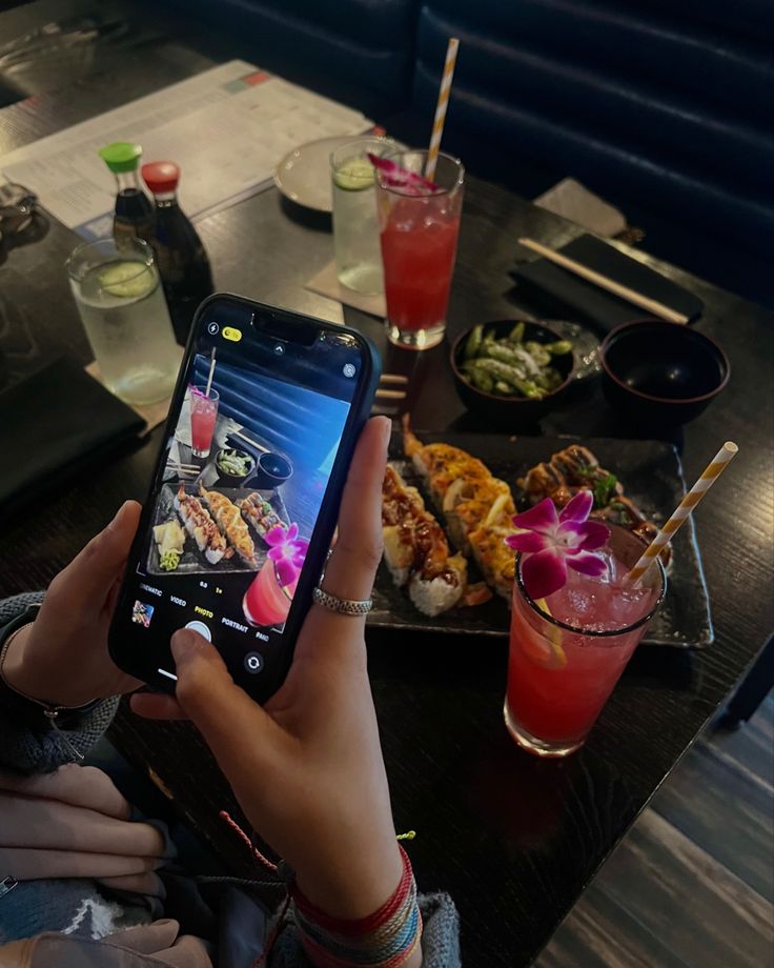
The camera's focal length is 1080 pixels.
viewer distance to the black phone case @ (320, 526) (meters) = 0.39
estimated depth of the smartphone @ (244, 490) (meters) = 0.40
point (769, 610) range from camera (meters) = 0.47
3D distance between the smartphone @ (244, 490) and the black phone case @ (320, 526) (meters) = 0.03
